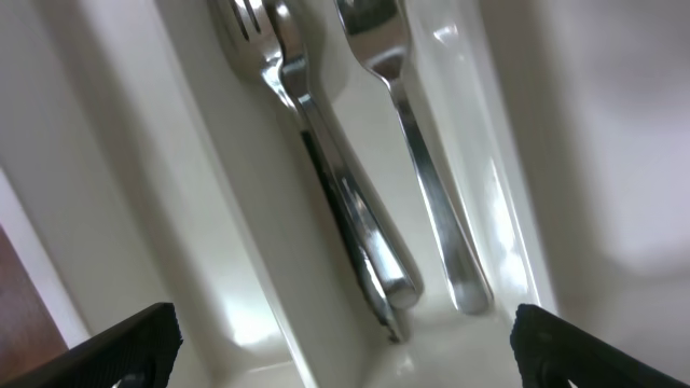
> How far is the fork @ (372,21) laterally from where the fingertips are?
13 mm right
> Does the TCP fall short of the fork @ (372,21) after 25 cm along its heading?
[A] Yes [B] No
[B]
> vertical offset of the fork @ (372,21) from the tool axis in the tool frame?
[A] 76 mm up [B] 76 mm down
[A]
